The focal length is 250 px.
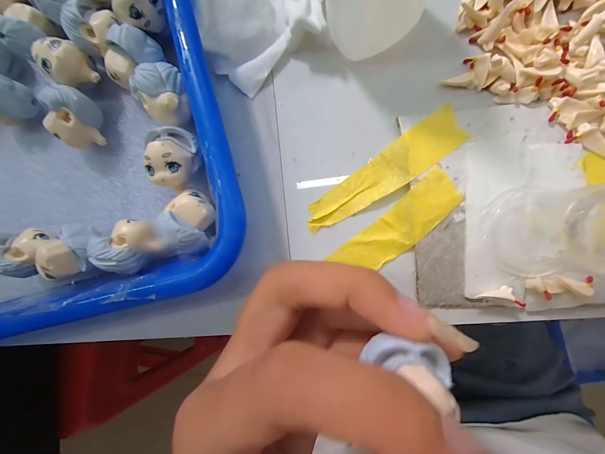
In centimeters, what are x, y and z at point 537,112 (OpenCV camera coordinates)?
(10.5, -5.2, 11.4)

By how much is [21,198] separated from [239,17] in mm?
159

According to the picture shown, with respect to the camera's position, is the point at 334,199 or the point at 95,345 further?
the point at 95,345

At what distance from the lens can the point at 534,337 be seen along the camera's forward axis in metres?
0.26

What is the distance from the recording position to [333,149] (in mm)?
132

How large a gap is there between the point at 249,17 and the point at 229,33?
0.01 m

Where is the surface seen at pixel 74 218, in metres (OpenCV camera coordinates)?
(-0.119, -0.004, 0.132)

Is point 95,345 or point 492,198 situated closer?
point 492,198

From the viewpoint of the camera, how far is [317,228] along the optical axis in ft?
0.42

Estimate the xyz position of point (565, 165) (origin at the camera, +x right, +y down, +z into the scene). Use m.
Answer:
(0.112, -0.026, 0.108)

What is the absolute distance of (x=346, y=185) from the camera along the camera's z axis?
0.419 ft

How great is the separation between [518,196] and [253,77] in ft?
0.45

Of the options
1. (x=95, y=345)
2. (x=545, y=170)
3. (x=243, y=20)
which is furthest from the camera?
(x=95, y=345)

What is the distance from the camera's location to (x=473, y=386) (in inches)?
9.02

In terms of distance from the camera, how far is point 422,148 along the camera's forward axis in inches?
4.69

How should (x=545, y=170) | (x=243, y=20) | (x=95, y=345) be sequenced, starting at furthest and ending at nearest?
(x=95, y=345)
(x=243, y=20)
(x=545, y=170)

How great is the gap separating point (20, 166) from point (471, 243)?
24.2 centimetres

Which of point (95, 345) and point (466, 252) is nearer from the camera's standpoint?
point (466, 252)

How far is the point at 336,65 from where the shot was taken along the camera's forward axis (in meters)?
0.13

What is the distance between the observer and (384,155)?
12.4cm

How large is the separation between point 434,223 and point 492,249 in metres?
0.03

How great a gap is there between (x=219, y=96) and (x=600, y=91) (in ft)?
0.56

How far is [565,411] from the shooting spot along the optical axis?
8.82 inches
